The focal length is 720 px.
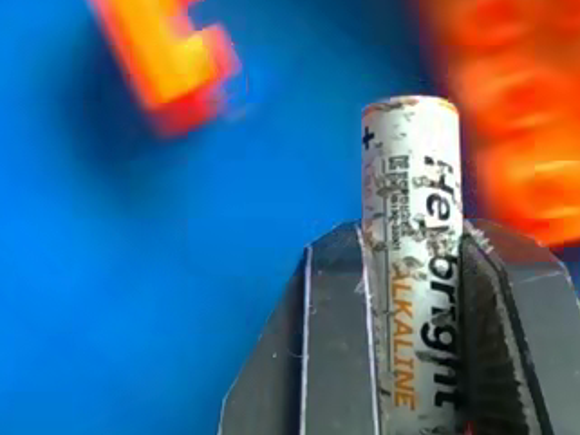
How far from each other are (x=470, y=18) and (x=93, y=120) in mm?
69

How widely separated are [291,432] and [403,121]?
49 millimetres

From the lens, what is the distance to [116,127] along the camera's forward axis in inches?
5.08

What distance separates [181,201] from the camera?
0.125 metres

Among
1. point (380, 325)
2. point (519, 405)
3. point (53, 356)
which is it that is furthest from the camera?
point (53, 356)

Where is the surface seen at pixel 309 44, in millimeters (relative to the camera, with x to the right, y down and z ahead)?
(4, -32, 132)

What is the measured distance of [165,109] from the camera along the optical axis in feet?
0.394

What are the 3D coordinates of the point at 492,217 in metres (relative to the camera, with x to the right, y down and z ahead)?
(0.033, 0.000, 0.117)

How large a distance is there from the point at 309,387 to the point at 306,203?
0.201ft

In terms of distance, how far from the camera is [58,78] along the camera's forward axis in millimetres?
132

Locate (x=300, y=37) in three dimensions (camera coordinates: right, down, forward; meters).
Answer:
(0.002, -0.034, 0.132)

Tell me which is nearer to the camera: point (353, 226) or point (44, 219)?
point (353, 226)

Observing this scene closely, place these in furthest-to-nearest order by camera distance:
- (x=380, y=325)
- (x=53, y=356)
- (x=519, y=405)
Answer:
(x=53, y=356) → (x=380, y=325) → (x=519, y=405)

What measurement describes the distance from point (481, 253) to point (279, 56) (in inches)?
2.40

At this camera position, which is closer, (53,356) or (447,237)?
(447,237)

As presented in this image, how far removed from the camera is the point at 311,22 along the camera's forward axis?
133 mm

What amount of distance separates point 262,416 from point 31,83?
9.1 cm

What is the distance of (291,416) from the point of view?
0.064 metres

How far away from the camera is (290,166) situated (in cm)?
12.6

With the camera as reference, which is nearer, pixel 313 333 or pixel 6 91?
pixel 313 333

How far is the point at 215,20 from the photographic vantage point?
133 millimetres

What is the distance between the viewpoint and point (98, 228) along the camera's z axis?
0.124m
